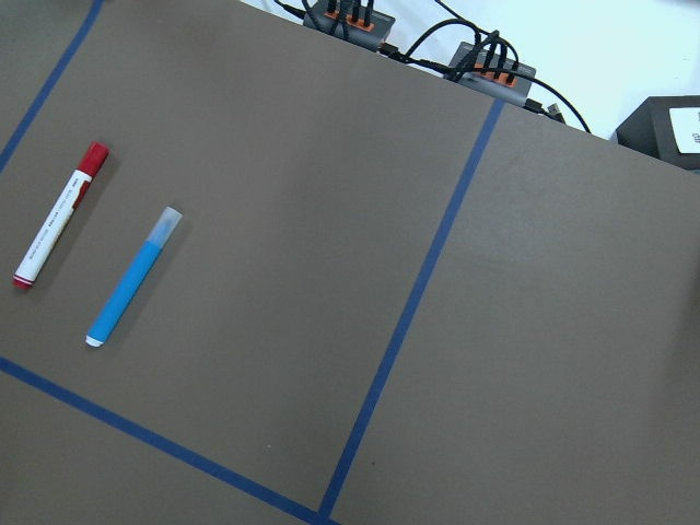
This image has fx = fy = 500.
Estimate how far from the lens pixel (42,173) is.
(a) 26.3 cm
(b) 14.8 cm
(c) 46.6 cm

c

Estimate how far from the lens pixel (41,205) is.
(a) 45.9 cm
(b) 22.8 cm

a

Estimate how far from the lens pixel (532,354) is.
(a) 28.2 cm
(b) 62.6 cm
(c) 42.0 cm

c

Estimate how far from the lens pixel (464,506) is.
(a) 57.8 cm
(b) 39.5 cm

b

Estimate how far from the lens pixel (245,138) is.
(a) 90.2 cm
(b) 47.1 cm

b

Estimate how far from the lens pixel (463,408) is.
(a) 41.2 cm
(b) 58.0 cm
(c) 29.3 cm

a

